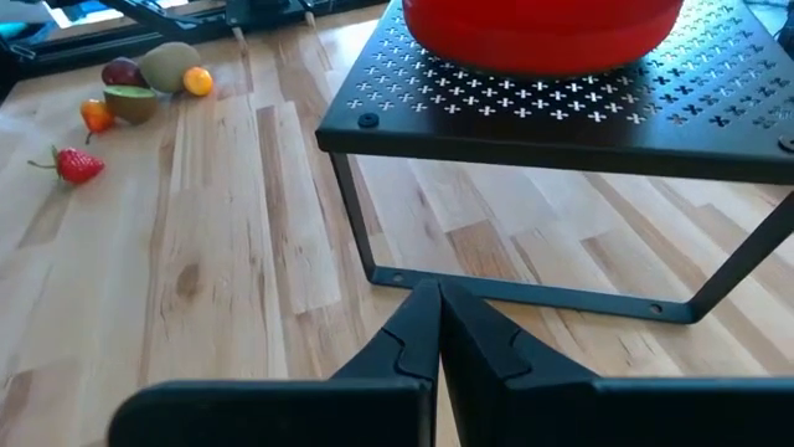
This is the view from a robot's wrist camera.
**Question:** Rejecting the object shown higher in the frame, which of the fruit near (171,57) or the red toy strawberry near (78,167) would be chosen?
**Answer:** The red toy strawberry

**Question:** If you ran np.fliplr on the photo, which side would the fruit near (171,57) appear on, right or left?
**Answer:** Right

